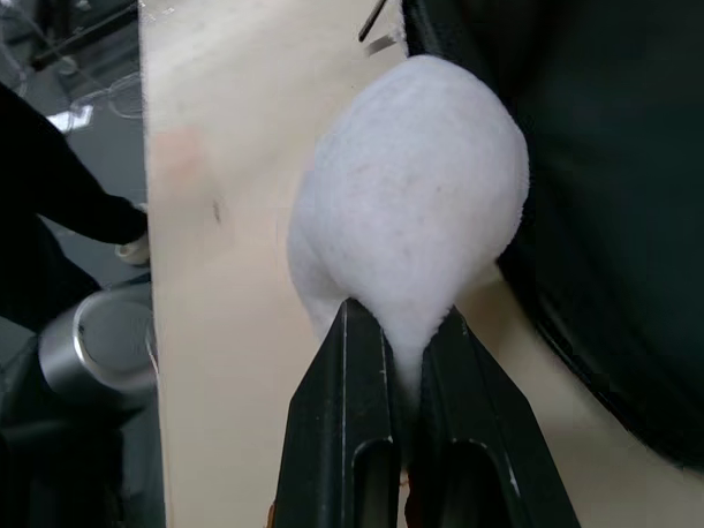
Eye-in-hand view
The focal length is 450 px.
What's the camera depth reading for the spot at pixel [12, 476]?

Roughly 24cm.

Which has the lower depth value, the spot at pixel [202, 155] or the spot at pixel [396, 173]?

Closer: the spot at pixel [396, 173]

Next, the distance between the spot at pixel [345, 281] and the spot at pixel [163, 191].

I'd say 14cm.

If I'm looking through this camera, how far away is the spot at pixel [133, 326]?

The camera is 35cm from the spot at pixel [133, 326].

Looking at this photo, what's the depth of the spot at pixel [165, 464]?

The depth is 14cm.

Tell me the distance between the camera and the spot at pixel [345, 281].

Estimated at 8cm.

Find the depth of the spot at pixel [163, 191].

About 19cm from the camera.

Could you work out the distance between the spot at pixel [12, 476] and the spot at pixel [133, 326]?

That's roughly 13cm.

